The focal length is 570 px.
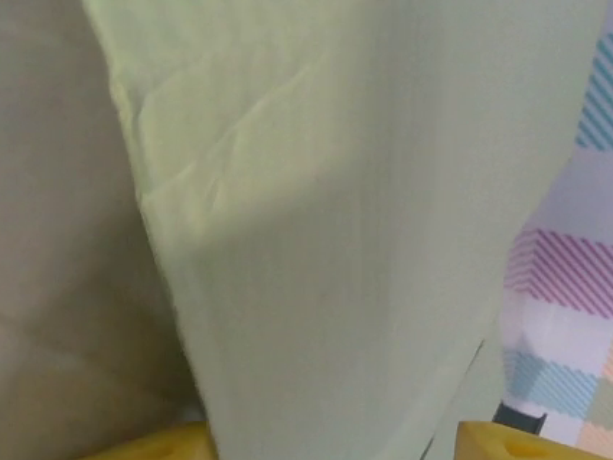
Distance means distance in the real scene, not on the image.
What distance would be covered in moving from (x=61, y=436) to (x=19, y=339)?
18 mm

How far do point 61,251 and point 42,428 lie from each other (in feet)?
0.079

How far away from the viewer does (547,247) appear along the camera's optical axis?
482 mm

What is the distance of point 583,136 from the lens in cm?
40.2

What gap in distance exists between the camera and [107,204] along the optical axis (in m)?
0.074

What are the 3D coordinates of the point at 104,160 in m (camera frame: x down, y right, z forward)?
(-0.009, -0.025, 0.072)

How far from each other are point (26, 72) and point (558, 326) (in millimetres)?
559

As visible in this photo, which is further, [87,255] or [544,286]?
[544,286]

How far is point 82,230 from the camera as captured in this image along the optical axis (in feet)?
0.235

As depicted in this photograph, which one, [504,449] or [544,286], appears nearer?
[504,449]

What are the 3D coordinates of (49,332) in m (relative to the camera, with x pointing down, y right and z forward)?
(0.013, -0.032, 0.071)

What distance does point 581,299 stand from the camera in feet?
1.636

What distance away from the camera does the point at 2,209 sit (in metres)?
0.062

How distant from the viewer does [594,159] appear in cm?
40.9

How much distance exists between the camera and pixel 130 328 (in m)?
0.083

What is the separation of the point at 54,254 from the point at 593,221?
454 millimetres

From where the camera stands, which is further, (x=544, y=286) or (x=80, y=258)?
(x=544, y=286)
